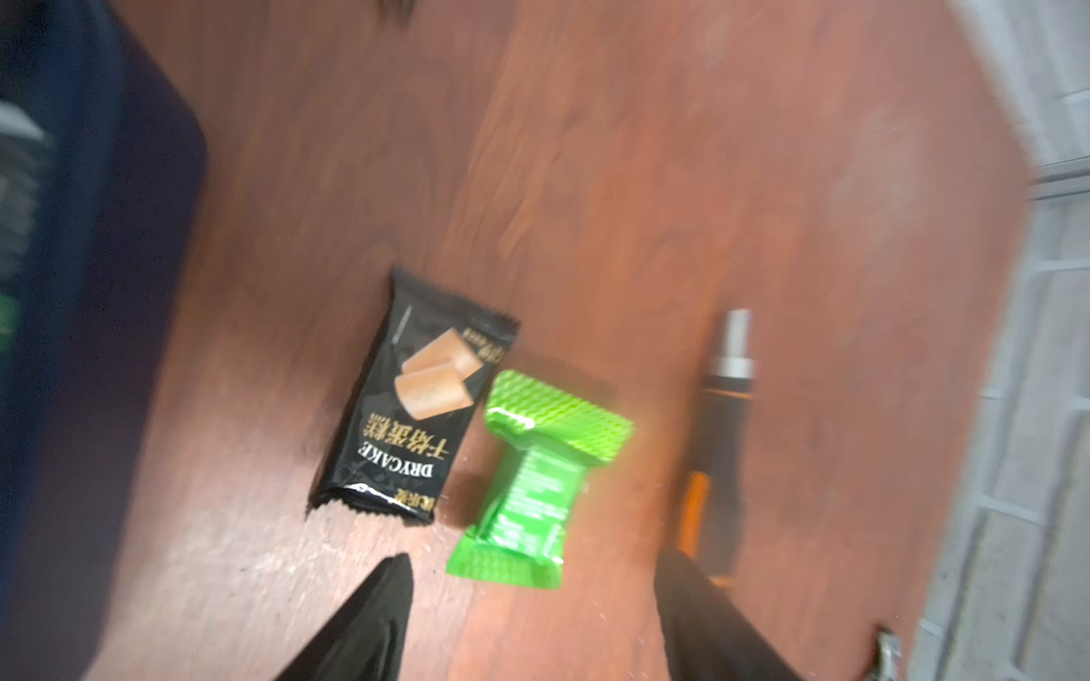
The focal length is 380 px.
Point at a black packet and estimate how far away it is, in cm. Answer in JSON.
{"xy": [422, 391], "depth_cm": 13.6}
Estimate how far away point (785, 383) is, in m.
0.252
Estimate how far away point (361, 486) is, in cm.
12.7
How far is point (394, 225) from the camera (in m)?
0.139
